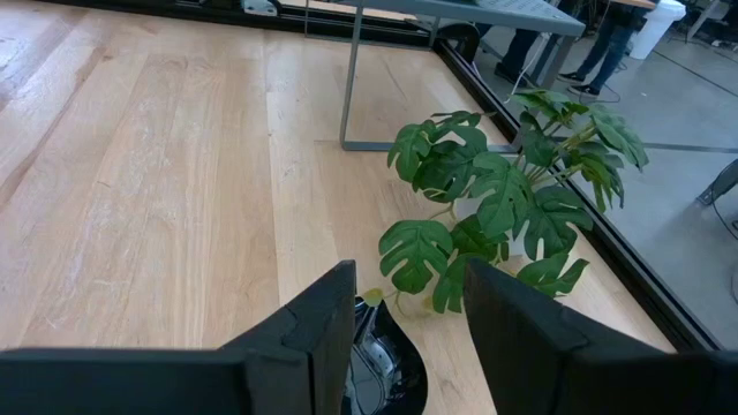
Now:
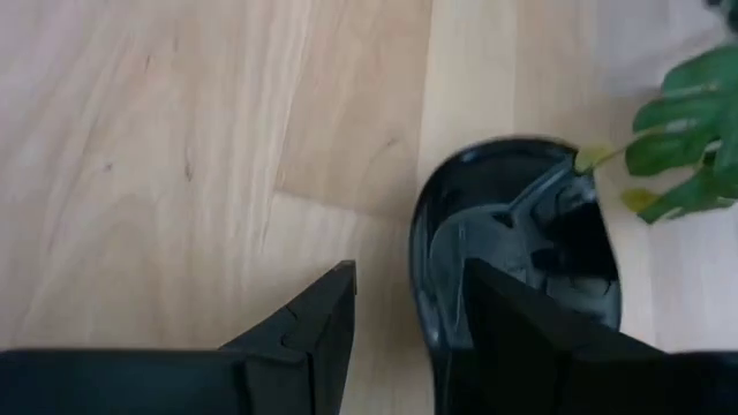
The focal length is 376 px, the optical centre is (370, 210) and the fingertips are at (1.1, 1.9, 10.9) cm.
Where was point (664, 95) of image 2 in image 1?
[383, 255]
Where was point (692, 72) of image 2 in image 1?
[388, 240]
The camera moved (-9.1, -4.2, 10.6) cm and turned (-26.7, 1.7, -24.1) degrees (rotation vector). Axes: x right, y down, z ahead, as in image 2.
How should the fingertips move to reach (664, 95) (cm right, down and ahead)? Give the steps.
Match in image 1: (383, 255)
Lens distortion: small
With the camera's turn undone = (383, 255) rotated by (26.7, -1.7, 24.1) degrees = (390, 79)
Shift in x = 390 - 664 = -274 px
Pixels from centre = 390 - 370 = 20 px
Depth = (focal length · move right - pixels from centre · move ahead) / shift = (376 · (-9.1) - 20 · 10.6) / (-274) = (-3421.6 - 212) / (-274) = -3633.6 / (-274) = 13.3 cm
Right of the camera ≈ 10.6 cm
Down from the camera ≈ -4.1 cm
From the fingertips = (right, down, depth) - fingertips = (10.6, -4.1, 13.3) - (1.1, 1.9, 10.9) = (9.5, -6.0, 2.4) cm
Would the fingertips close on that exact spot? no
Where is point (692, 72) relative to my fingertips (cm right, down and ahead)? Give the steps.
Match in image 1: (388, 240)
Lens distortion: small
With the camera's turn undone = (388, 240) rotated by (26.7, -1.7, 24.1) degrees = (402, 66)
Shift in x = 402 - 692 = -290 px
Pixels from centre = 402 - 370 = 32 px
Depth = (focal length · move right - pixels from centre · move ahead) / shift = (376 · (-9.1) - 32 · 10.6) / (-290) = (-3421.6 - 339.2) / (-290) = -3760.8 / (-290) = 13.0 cm
Right of the camera ≈ 11.3 cm
Down from the camera ≈ -4.9 cm
From the fingertips = (right, down, depth) - fingertips = (11.3, -4.9, 13.0) - (1.1, 1.9, 10.9) = (10.2, -6.8, 2.1) cm
Would the fingertips close on that exact spot? no
